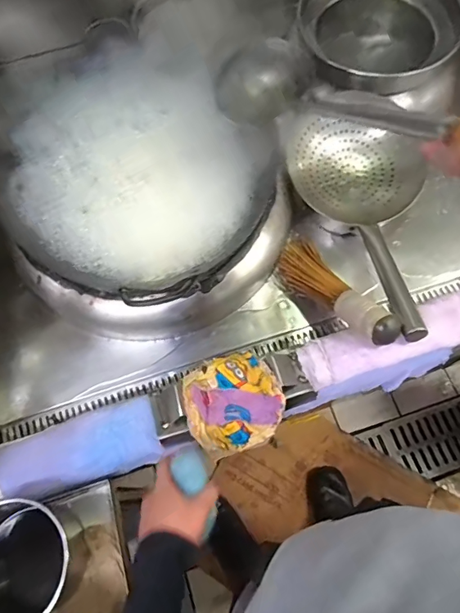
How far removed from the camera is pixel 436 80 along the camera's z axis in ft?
3.071

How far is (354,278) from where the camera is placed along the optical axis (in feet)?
2.685

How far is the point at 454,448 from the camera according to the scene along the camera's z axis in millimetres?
1395

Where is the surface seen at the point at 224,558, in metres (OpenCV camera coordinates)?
(-0.016, 0.746, 1.281)

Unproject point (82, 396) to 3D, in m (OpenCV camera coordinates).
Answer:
(-0.257, 0.157, 0.757)

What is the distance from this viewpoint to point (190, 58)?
0.676m

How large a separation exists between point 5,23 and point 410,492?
5.662 ft

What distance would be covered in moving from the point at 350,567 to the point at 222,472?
110.5cm

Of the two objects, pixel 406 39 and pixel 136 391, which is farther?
pixel 406 39

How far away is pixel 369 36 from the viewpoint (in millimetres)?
896

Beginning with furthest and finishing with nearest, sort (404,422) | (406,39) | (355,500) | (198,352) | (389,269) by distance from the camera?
(404,422) → (355,500) → (406,39) → (198,352) → (389,269)

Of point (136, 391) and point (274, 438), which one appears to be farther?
point (274, 438)

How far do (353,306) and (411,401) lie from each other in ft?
3.162

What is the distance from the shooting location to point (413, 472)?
137.0 cm

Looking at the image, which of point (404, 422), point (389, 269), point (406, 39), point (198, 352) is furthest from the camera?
point (404, 422)

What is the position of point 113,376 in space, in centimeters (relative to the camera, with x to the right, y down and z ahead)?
(-20.7, 12.5, 77.2)

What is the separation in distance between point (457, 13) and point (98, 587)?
1.213 meters

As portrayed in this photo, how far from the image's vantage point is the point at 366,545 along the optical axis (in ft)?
1.119

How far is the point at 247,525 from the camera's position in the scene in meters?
1.331

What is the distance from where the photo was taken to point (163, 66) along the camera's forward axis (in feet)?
2.245

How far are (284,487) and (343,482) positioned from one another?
0.181 metres

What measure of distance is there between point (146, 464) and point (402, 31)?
97.2 cm

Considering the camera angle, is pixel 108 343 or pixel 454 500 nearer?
pixel 108 343
